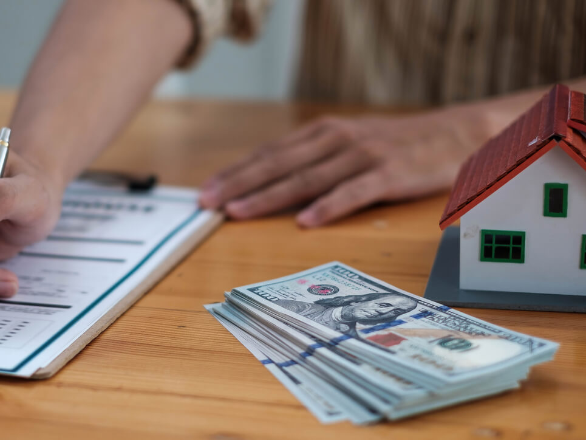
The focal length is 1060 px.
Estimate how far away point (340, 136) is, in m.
0.733
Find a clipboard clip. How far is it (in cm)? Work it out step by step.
Position in the image: (120, 180)
Edges: (78, 176), (156, 184)
Apparent size = sqrt((156 - 78)^2 + (184 - 176)^2) = 78 px
Physical size ≈ 5.8 cm
Distance from the camera = focal length * physical size / apparent size = 1060 * 5.8 / 78 = 78.8 cm
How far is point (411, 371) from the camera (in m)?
0.458
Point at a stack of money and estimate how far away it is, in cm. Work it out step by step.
Position in the image: (371, 344)
Edges: (206, 307), (548, 360)
Apparent size = sqrt((548 - 206)^2 + (360 - 307)^2) = 346 px
Physical size ≈ 15.9 cm
Distance from the camera = focal length * physical size / apparent size = 1060 * 15.9 / 346 = 48.7 cm
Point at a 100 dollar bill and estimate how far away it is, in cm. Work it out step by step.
Position in the image: (395, 325)
Edges: (237, 288), (546, 359)
Apparent size = sqrt((546 - 237)^2 + (359 - 288)^2) = 317 px
Physical size ≈ 14.9 cm
Distance from the camera = focal length * physical size / apparent size = 1060 * 14.9 / 317 = 49.8 cm
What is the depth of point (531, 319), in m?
0.529
